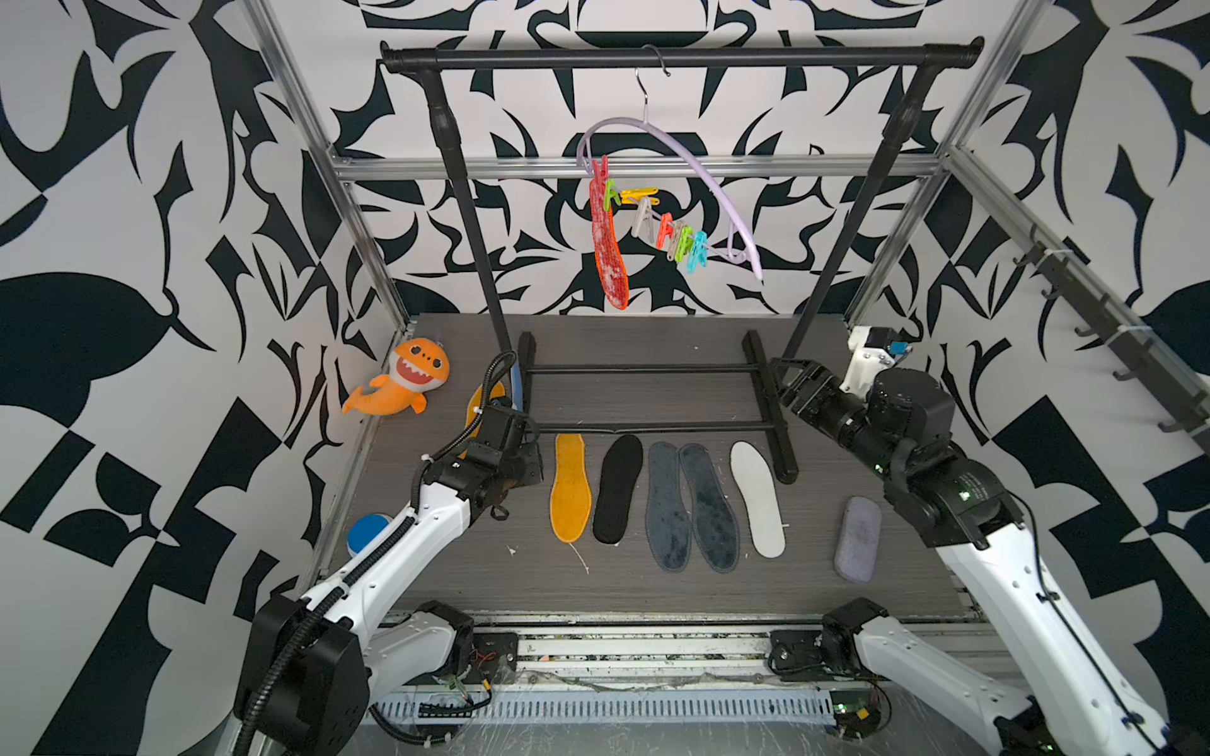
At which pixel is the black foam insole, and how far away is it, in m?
(623, 462), 0.979 m
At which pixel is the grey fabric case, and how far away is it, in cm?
(856, 549), 83.5 cm
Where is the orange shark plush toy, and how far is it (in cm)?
(420, 366), 102.5 cm
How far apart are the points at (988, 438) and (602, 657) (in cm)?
76.5
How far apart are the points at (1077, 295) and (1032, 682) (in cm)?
52.5
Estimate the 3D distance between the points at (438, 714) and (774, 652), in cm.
53.1
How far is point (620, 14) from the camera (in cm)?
76.5
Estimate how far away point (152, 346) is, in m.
0.584
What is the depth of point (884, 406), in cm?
47.3
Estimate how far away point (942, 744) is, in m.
0.690
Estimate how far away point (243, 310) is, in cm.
73.6
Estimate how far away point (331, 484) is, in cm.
98.2
